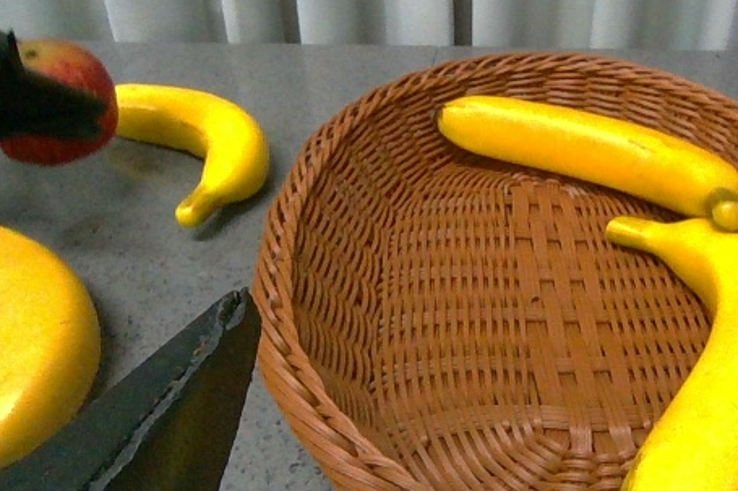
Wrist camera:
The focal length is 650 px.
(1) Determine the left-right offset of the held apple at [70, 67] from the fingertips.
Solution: Left by 22.0 cm
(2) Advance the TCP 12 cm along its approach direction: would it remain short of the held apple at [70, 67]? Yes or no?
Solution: Yes
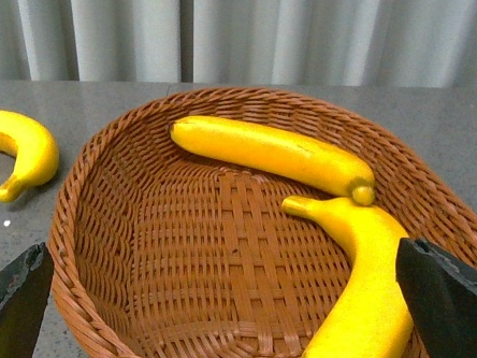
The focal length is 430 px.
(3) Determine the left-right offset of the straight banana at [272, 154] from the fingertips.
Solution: Right by 7.3 cm
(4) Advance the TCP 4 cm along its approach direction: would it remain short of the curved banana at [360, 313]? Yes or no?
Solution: Yes
